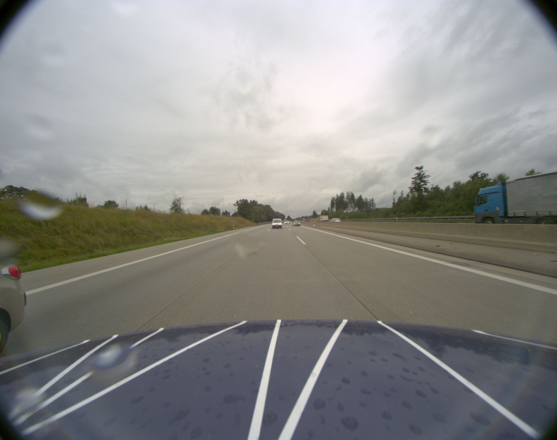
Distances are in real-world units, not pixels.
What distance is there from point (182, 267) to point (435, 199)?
272 ft

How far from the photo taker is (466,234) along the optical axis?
358 inches

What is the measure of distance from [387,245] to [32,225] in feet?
69.6

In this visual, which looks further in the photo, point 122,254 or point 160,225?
point 160,225

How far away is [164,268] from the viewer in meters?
7.38

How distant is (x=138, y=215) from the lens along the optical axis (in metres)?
22.5

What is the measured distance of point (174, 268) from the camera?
284 inches

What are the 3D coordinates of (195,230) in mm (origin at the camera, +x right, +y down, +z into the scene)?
(-13013, 1325, 30132)

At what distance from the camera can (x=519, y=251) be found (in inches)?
276

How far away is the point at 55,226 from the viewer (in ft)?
43.0

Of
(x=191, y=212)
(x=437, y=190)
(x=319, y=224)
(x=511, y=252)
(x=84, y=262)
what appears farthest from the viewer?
(x=437, y=190)

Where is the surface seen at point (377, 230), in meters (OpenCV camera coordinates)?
(8.70, 0.78, 17.46)

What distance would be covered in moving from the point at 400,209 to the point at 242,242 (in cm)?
7667

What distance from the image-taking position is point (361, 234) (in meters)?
18.1

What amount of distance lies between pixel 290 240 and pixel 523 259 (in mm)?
11596

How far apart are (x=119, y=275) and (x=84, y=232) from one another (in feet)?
38.0

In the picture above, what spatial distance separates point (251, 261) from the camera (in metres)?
8.06

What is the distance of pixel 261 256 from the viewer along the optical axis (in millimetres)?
9125

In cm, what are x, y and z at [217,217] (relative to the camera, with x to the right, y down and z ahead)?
(-1602, -109, 5045)

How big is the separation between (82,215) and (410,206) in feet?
281

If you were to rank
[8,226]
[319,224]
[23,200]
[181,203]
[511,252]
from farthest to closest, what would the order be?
[181,203], [319,224], [23,200], [8,226], [511,252]

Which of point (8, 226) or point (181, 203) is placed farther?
point (181, 203)

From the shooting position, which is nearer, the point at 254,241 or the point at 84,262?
the point at 84,262
